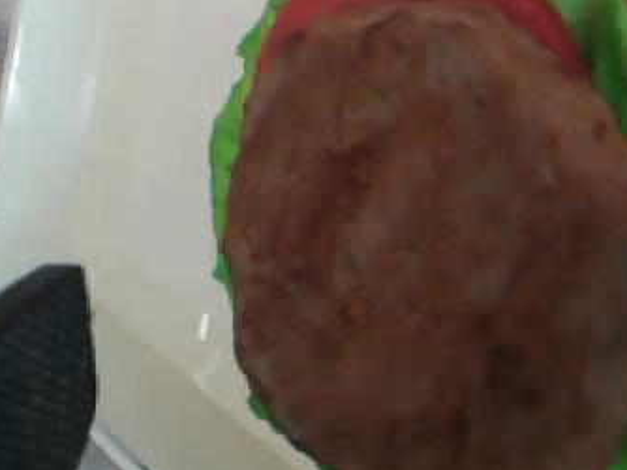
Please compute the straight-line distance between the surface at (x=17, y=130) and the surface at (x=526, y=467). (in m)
approx 0.21 m

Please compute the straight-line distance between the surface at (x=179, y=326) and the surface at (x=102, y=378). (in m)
approx 0.03 m

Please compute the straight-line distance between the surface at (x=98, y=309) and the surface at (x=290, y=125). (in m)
approx 0.18 m

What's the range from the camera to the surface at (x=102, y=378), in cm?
It's about 28 cm away.

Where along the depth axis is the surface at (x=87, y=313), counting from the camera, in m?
0.13 m, roughly.

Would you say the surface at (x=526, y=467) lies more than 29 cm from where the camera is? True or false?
false

